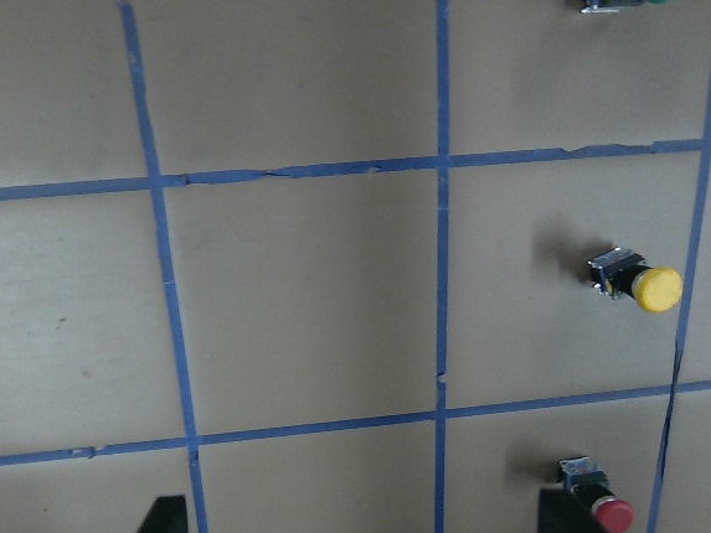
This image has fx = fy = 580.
Prompt: Distance of the yellow button at [657, 288] from the gripper fingertips?
Response: About 40.4 cm from the yellow button at [657, 288].

